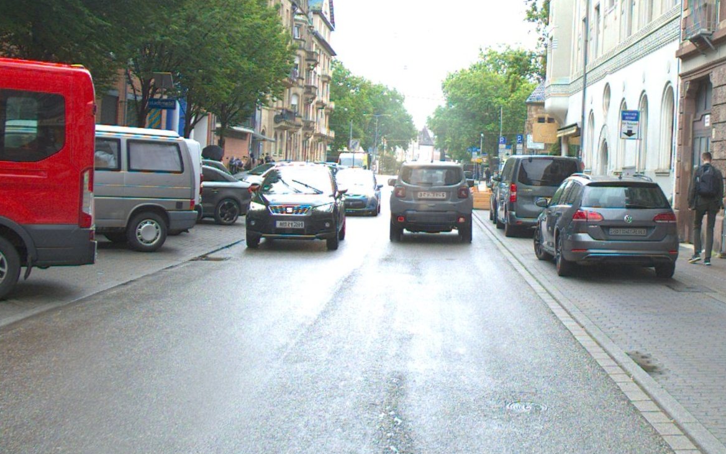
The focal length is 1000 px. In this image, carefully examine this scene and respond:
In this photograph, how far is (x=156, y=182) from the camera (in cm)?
1727

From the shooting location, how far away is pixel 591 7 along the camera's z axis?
37333 millimetres

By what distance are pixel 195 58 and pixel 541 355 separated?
95.8 feet

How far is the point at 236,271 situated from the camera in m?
15.0

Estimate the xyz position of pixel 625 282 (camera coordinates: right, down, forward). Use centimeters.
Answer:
(369, 75, 1390)

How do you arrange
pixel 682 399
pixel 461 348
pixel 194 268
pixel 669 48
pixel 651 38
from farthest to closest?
1. pixel 651 38
2. pixel 669 48
3. pixel 194 268
4. pixel 461 348
5. pixel 682 399

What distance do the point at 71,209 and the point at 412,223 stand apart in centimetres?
1039

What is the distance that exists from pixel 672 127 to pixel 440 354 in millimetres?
18481

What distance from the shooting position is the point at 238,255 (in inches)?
693

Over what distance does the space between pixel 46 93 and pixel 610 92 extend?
24318 mm

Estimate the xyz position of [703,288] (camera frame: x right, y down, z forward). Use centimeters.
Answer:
(462, 80, 1331)

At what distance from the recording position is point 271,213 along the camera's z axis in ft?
61.6

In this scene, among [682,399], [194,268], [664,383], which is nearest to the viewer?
[682,399]

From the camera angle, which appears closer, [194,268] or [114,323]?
[114,323]

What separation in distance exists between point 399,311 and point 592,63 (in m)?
27.4

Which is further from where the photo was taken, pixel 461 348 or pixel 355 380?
pixel 461 348

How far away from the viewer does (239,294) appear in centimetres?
1223

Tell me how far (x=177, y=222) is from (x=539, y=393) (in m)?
11.5

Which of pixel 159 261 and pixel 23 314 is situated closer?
pixel 23 314

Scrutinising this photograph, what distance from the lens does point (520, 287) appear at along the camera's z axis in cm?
1338

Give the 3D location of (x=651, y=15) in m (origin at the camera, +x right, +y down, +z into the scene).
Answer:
(8.21, -5.72, 27.72)

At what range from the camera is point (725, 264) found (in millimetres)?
17000

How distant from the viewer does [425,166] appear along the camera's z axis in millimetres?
20859
